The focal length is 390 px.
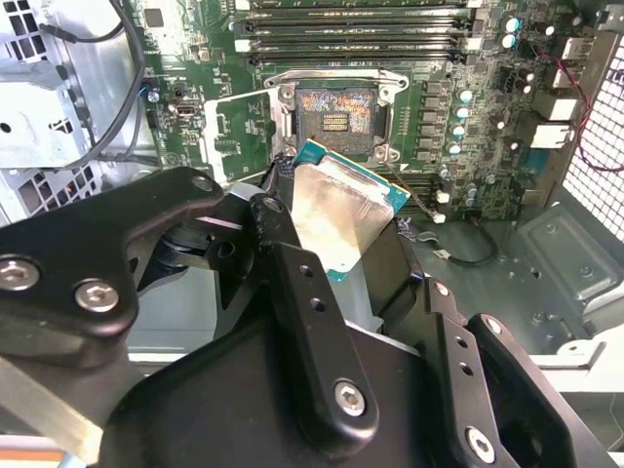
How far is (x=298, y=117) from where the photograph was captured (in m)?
0.286

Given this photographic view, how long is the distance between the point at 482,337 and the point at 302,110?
8.75 inches

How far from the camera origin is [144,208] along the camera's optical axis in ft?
0.280

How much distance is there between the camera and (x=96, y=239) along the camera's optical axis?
7.1 cm

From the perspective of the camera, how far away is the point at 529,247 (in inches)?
10.82

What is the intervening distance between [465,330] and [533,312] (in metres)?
0.195

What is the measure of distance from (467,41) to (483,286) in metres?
0.167

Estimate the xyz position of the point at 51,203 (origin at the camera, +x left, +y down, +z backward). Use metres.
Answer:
(0.188, -0.021, -0.278)

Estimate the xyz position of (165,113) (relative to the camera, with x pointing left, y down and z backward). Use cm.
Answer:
(10.9, -9.0, -29.1)

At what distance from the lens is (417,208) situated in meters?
0.331

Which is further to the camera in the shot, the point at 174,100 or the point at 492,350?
the point at 174,100

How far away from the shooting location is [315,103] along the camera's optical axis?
0.920 ft

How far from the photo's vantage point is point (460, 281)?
287mm

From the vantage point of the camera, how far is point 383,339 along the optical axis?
87 millimetres

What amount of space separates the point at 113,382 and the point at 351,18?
256mm

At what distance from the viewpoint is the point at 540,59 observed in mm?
258

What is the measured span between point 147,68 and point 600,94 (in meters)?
0.300

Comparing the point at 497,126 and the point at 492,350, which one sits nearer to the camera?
the point at 492,350

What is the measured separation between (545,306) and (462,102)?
0.152m

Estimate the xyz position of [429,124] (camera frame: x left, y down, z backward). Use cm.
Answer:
(-8.9, -8.1, -28.9)

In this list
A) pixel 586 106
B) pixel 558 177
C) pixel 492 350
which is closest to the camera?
pixel 492 350

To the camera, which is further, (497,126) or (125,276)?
(497,126)

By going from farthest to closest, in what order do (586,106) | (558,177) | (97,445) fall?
(558,177), (586,106), (97,445)
